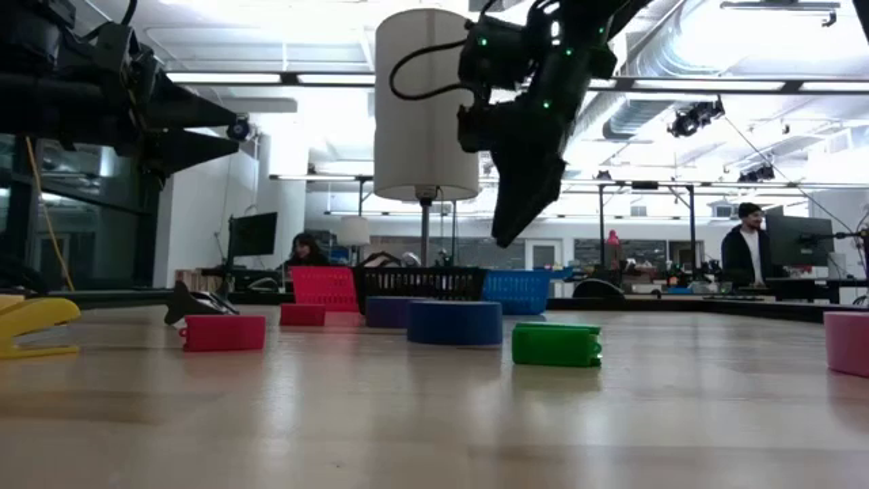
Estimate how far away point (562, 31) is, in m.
0.463
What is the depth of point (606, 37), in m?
0.467
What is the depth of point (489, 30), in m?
0.451
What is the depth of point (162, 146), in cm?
45.5
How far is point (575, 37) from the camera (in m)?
0.455
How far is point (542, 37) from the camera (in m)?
0.457
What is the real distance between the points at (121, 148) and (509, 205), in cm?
36.7
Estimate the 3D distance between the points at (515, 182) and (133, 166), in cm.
38.9
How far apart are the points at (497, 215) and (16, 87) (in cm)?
42.3
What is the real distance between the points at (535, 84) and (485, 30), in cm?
7.8
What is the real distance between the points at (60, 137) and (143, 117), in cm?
9.1
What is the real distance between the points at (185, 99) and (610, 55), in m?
0.405
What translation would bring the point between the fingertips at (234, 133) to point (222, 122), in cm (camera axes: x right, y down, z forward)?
0.2, -0.3, -3.1
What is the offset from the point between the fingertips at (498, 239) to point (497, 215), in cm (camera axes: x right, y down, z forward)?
-0.5, -2.3, -2.3
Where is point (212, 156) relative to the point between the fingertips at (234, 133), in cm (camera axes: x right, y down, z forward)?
-2.8, 2.1, 1.1
